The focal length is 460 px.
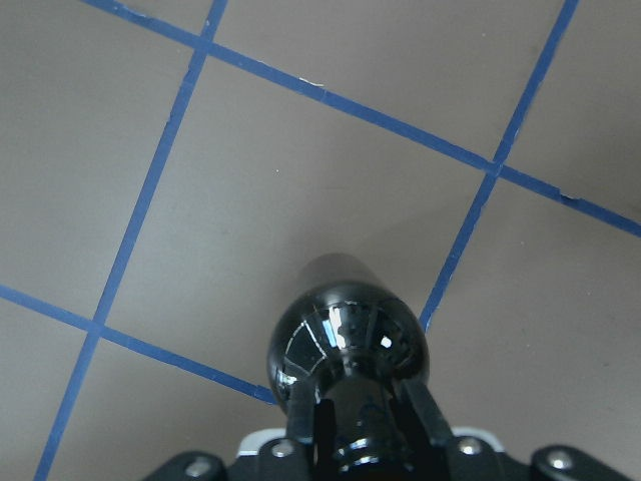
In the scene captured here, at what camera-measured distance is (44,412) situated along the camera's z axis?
1.261 ft

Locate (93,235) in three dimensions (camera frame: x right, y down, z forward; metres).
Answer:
(-0.183, -0.003, 0.367)

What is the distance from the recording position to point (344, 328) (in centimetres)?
19.9

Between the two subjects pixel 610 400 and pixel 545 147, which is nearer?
pixel 545 147

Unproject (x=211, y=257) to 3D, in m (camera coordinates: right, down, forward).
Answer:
(-0.090, 0.014, 0.368)

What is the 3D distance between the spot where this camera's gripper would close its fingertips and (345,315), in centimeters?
5.0

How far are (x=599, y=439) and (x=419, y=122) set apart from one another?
30.2 cm

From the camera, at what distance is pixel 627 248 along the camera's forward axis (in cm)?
36.6

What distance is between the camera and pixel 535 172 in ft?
1.18

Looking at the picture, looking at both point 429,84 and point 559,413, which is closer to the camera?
point 429,84

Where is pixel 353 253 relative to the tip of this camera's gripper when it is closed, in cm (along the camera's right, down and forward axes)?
(1.1, -4.8, 20.7)

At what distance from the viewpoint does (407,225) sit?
364 millimetres

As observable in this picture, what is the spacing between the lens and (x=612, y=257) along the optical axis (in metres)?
0.37

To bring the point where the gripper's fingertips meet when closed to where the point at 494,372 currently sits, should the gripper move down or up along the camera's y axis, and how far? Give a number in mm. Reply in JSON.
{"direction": "down", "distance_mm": 50}

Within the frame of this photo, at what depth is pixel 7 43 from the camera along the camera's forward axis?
0.35 m

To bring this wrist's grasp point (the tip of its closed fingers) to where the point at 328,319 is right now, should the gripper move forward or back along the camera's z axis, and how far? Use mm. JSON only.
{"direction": "forward", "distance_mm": 43}

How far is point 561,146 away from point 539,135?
0.02 meters

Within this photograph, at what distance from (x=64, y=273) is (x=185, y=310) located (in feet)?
0.33

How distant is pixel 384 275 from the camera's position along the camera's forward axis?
14.53 inches

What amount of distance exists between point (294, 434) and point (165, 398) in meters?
0.30

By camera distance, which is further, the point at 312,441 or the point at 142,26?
the point at 142,26

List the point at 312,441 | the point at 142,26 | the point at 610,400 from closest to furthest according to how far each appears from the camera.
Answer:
the point at 312,441, the point at 142,26, the point at 610,400

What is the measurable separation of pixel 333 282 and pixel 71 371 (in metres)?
0.28

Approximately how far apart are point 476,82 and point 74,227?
13.06 inches

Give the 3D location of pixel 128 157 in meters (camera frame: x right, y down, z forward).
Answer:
(-0.152, -0.064, 0.360)

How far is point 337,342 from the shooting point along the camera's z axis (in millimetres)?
195

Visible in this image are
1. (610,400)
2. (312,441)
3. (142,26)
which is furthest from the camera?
(610,400)
